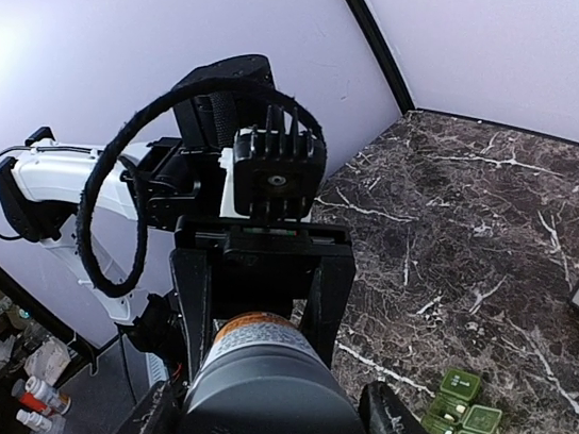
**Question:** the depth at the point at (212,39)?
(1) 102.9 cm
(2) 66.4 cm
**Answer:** 2

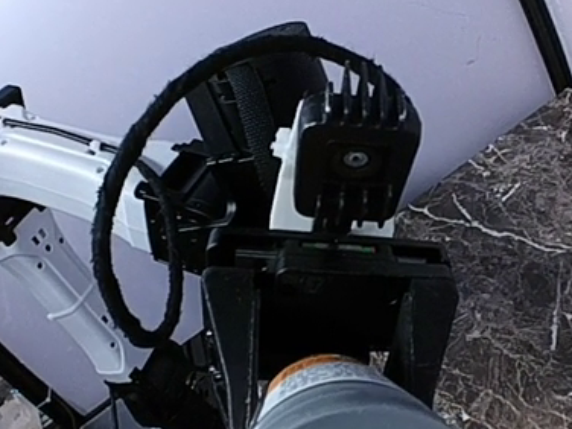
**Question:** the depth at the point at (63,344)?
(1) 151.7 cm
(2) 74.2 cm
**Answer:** 2

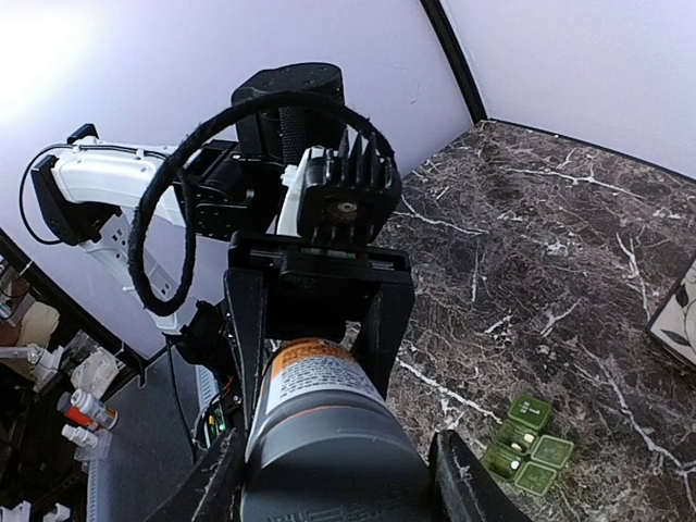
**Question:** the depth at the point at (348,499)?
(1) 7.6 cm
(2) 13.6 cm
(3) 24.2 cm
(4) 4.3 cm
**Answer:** 1

